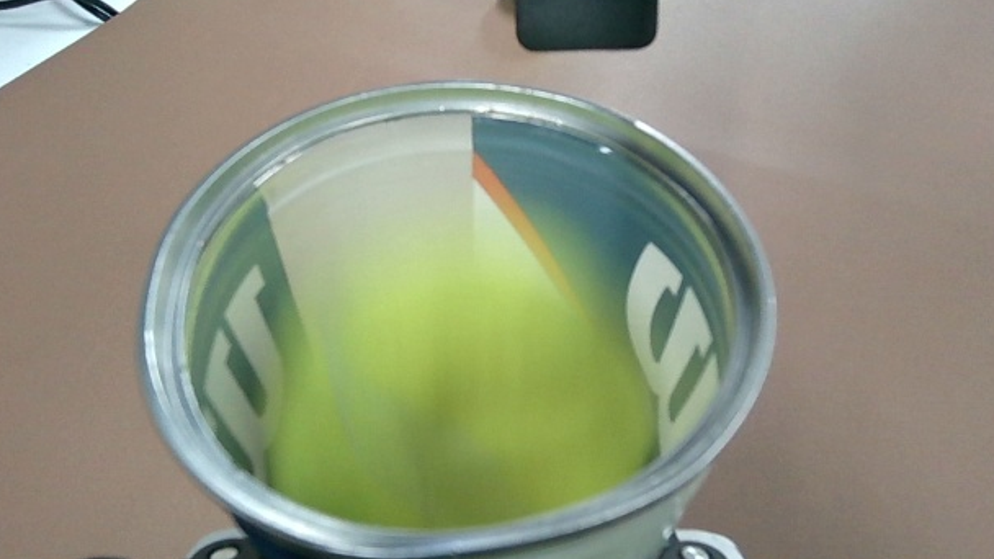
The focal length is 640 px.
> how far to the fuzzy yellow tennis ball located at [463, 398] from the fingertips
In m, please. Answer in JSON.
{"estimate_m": 0.030}
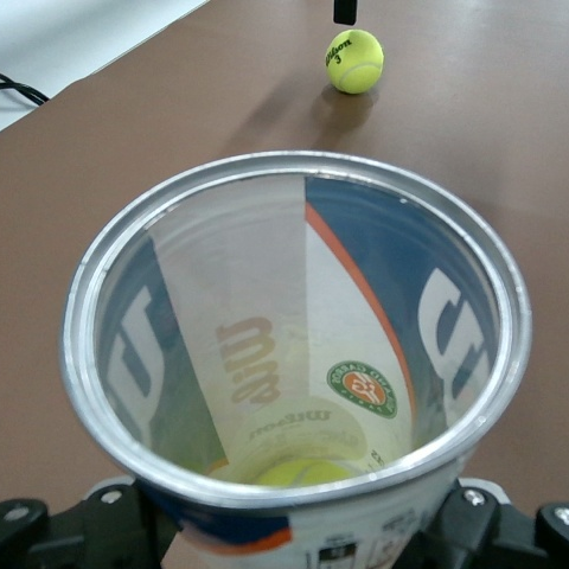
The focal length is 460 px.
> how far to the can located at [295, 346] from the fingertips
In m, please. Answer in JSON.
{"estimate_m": 0.044}
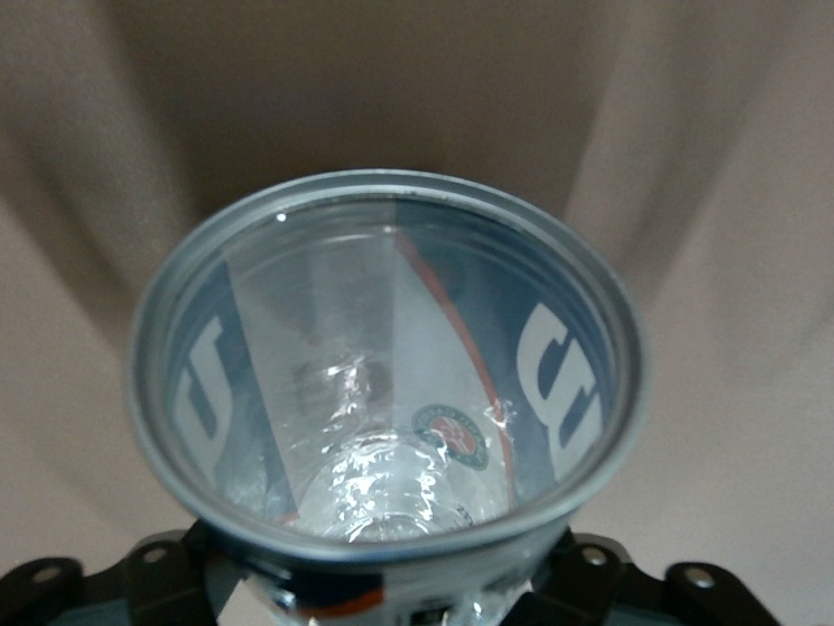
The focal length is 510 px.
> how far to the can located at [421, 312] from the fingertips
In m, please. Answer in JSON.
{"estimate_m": 0.076}
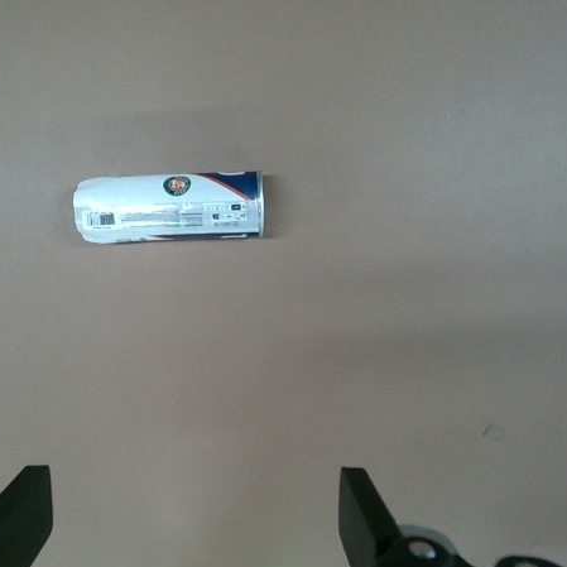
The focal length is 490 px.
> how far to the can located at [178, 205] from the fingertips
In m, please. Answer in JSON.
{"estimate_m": 0.408}
